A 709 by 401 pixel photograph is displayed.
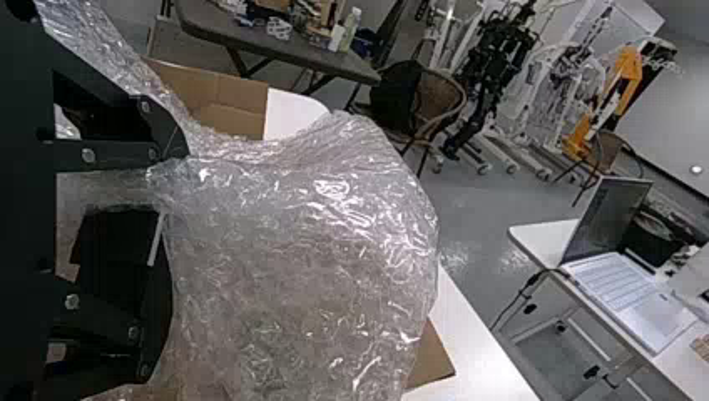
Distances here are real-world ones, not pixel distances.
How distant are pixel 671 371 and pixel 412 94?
1.617m

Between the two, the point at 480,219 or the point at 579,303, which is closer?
the point at 579,303

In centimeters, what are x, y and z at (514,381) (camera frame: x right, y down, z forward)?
(16.2, 19.3, 38.0)

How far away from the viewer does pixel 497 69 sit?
2.931m

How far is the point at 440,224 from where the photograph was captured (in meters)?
2.386

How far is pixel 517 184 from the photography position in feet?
11.741

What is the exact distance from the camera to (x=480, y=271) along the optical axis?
7.017 ft

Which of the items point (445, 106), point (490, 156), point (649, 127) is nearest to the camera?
point (445, 106)

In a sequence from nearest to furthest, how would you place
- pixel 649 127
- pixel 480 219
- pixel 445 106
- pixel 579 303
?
1. pixel 579 303
2. pixel 445 106
3. pixel 480 219
4. pixel 649 127

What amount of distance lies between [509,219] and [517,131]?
2144mm

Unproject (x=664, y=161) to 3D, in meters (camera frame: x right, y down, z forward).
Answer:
(6.603, -0.818, 7.808)

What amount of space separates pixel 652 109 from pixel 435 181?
780.0 centimetres

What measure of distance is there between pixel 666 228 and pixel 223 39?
151.1cm

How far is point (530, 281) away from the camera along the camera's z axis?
87.3cm

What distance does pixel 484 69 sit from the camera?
2.889 m

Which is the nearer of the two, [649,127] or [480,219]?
[480,219]

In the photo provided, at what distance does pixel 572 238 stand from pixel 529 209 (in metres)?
2.536

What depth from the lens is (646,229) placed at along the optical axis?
44.67 inches

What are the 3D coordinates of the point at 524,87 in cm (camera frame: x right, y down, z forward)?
(211.3, -143.6, 465.8)

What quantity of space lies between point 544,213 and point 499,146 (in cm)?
129.1

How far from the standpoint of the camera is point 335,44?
1526 millimetres

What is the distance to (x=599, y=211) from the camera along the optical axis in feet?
2.812
